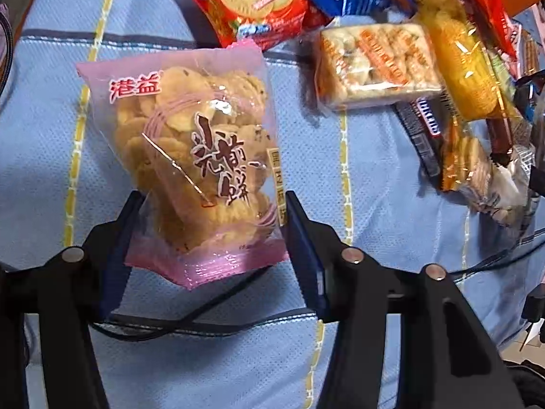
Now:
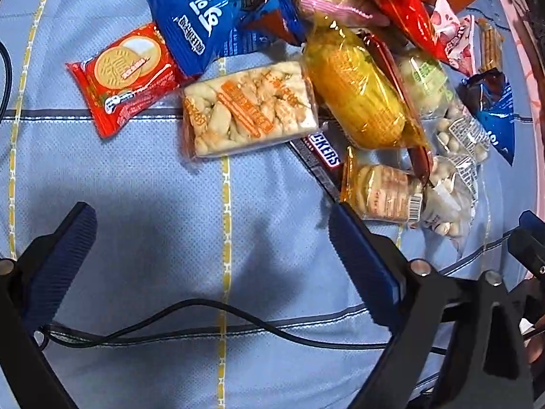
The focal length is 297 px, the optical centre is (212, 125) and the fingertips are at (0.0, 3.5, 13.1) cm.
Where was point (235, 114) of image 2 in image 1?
[374, 64]
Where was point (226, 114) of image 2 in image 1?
[366, 62]
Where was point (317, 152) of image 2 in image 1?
[422, 119]
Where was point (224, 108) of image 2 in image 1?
[364, 55]
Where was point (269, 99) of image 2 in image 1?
[402, 55]
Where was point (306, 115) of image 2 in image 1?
[431, 76]
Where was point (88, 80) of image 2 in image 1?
[211, 5]
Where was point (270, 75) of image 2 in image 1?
[401, 32]
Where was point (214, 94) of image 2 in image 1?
[353, 40]
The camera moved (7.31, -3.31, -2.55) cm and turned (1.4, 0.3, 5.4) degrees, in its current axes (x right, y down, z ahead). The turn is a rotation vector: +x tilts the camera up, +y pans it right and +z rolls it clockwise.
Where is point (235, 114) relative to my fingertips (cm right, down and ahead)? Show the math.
Same point in image 1: (374, 64)
Lens distortion: too large to triangulate
Estimated depth: about 17.5 cm
Right of the camera = (x - centre x) * depth / focal length = (235 - 212) * 17.5 / 297 = 1.4 cm
Down from the camera = (y - centre y) * depth / focal length = (114 - 125) * 17.5 / 297 = -0.6 cm
Offset = (right, down, depth) - fingertips = (1.4, -0.6, 17.5) - (0.0, 3.5, 13.1) = (1.4, -4.1, 4.4) cm
Between the fingers? no
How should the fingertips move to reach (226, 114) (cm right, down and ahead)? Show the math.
Same point in image 1: (366, 62)
Lens distortion: too large to triangulate
Estimated depth: about 17.5 cm
Right of the camera = (x - centre x) * depth / focal length = (226 - 212) * 17.5 / 297 = 0.8 cm
Down from the camera = (y - centre y) * depth / focal length = (114 - 125) * 17.5 / 297 = -0.6 cm
Offset = (right, down, depth) - fingertips = (0.8, -0.6, 17.5) - (0.0, 3.5, 13.1) = (0.8, -4.1, 4.4) cm
Between the fingers? no
